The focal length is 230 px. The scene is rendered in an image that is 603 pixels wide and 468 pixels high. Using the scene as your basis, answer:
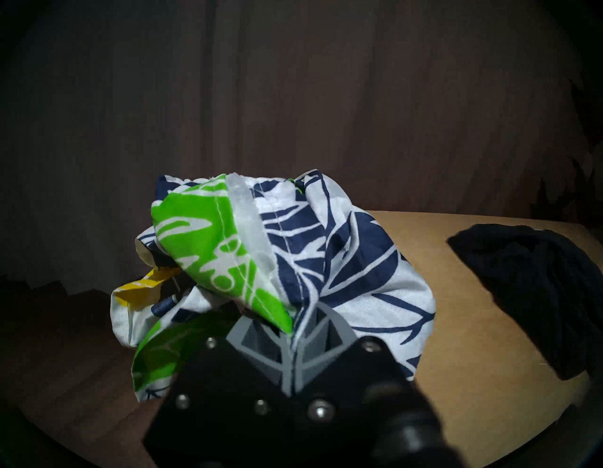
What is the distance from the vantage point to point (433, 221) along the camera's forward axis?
318mm

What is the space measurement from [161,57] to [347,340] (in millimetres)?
794

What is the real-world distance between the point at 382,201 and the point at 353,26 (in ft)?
2.21

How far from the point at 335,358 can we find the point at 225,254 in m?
0.06

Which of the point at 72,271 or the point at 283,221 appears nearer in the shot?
the point at 283,221

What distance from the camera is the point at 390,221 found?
0.979ft

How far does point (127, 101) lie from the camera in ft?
1.87

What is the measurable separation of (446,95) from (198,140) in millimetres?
917

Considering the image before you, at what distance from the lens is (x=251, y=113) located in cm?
66.3

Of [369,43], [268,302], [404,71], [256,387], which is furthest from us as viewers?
[404,71]

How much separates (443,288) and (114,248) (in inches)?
42.47

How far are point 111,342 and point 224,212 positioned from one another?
3.499 feet

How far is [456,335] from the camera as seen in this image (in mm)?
162

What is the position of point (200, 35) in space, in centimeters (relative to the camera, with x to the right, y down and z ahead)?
(-25.4, -51.7, 51.2)

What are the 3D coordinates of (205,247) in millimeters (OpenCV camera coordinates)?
(-41, 7, 101)

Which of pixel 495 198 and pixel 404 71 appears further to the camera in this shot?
pixel 495 198

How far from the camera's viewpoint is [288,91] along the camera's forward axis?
667mm

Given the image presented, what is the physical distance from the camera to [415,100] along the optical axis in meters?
0.78

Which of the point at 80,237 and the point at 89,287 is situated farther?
the point at 89,287

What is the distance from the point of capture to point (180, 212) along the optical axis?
107 millimetres

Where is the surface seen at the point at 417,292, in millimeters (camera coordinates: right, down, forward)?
(65, 32, 119)

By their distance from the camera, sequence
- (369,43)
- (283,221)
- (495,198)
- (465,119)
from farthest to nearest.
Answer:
(495,198) > (465,119) > (369,43) > (283,221)

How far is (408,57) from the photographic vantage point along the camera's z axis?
2.251 feet
